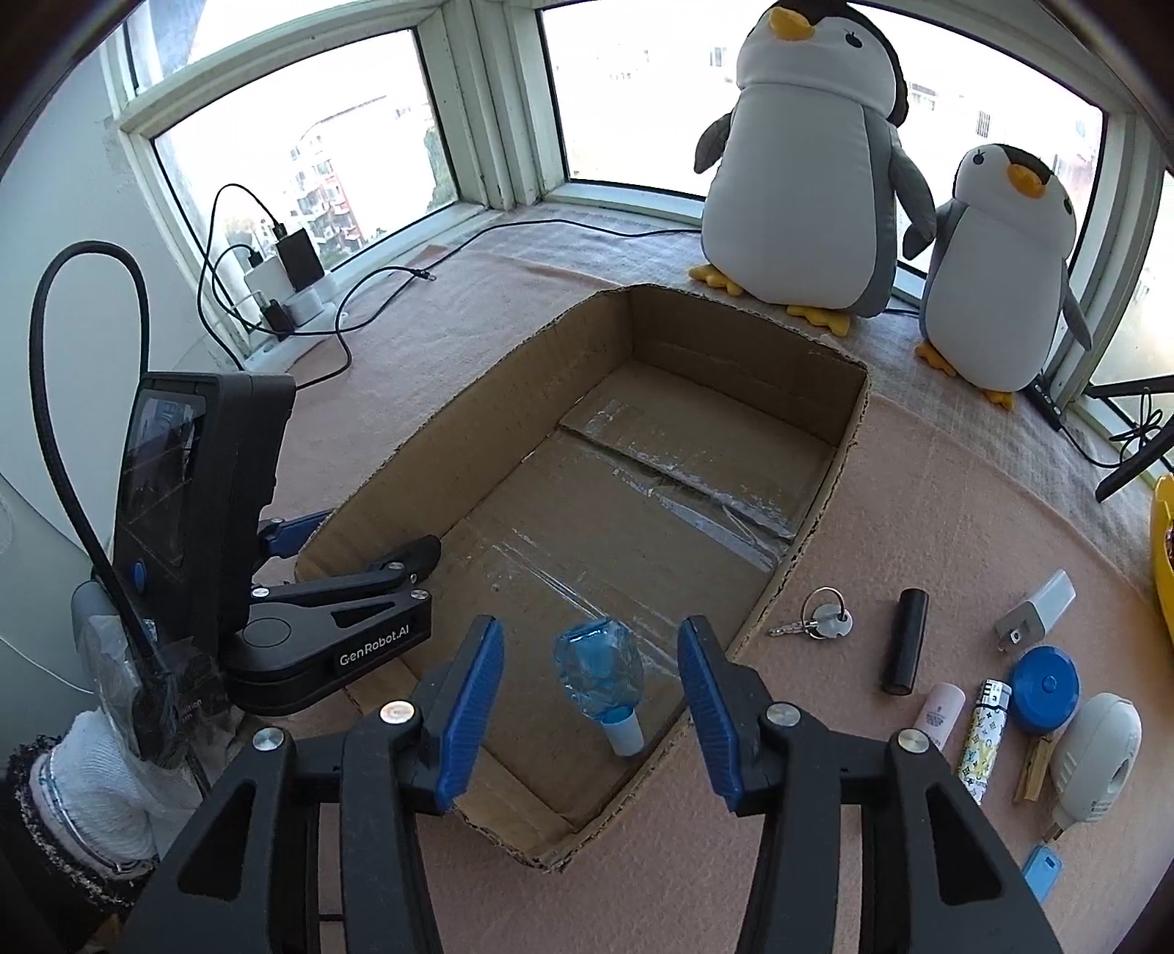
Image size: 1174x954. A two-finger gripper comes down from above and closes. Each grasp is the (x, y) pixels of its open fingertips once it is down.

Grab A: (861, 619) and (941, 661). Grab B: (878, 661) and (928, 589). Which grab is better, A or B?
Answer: A

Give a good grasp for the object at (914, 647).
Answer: [[871, 634], [931, 654]]

